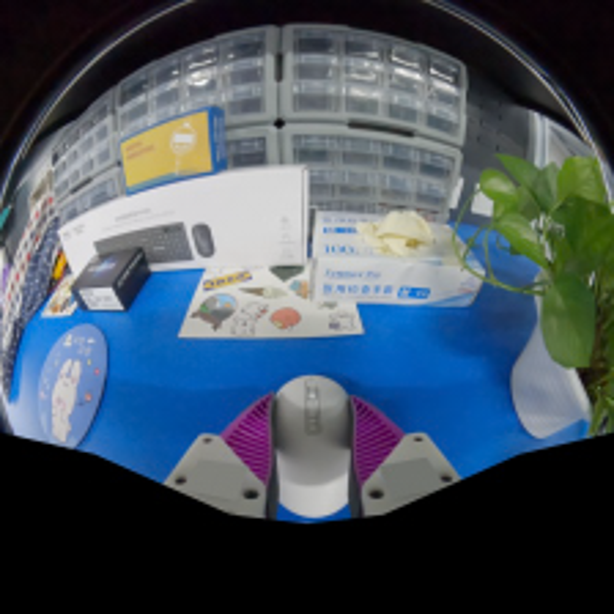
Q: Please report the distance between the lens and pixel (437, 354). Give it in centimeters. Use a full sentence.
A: Along the camera's viewing axis, pixel (437, 354) is 22.8 centimeters out.
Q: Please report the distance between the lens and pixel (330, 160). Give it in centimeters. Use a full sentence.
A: Along the camera's viewing axis, pixel (330, 160) is 28.9 centimeters out.
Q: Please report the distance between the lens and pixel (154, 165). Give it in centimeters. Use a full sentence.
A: Along the camera's viewing axis, pixel (154, 165) is 21.9 centimeters out.
